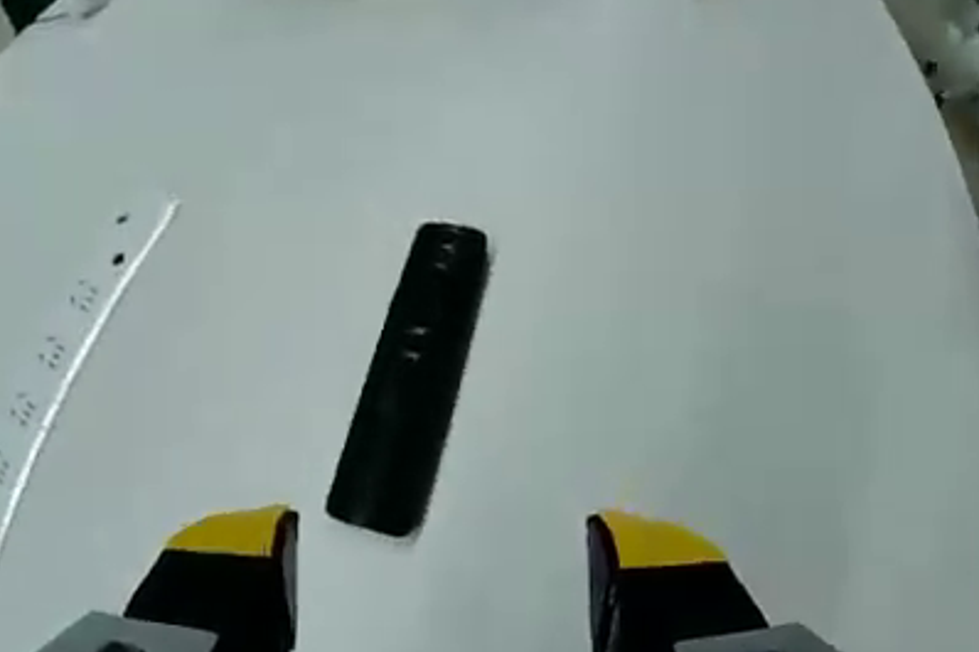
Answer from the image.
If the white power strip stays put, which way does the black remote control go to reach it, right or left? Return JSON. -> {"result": "left"}
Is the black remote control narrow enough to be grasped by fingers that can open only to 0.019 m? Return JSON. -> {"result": false}
